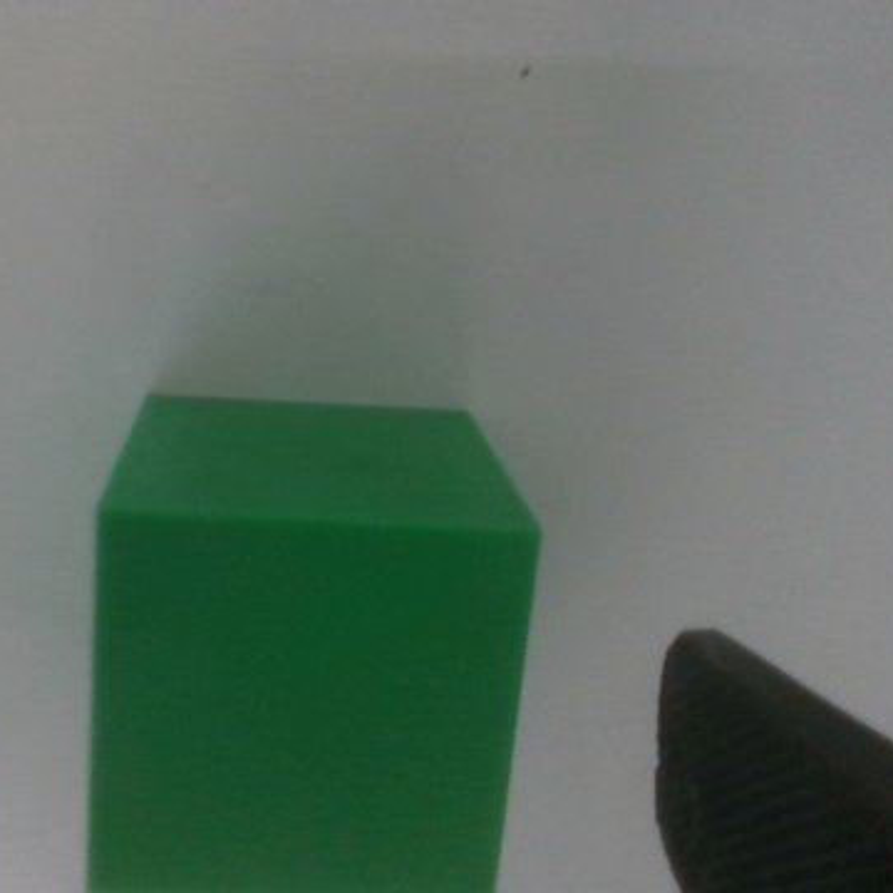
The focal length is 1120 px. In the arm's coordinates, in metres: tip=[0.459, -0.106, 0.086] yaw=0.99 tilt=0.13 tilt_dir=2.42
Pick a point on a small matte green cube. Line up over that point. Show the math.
Small matte green cube: at (321, 529)
Spot straight below the gripper: (331, 673)
Offset right in the picture ~ -0.001 m
Offset up in the picture ~ 0.017 m
Picture right, in the arm's axes = (cos(yaw), sin(yaw)) = (cos(0.99), sin(0.99)) = (0.549, 0.836)
Picture up, in the arm's axes = (-sin(yaw), cos(yaw)) = (-0.836, 0.549)
Move = offset right * picture right + offset up * picture up = -0.001 * (0.549, 0.836) + 0.017 * (-0.836, 0.549) = (-0.015, 0.008) m
New position = tip + move = (0.459, -0.106) + (-0.015, 0.008) = (0.444, -0.098) m
Distance to move = sqrt((-0.015)**2 + 0.008**2) = 0.017 m
Already lined up (within 0.02 m)? 0.017 < 0.02, so yes
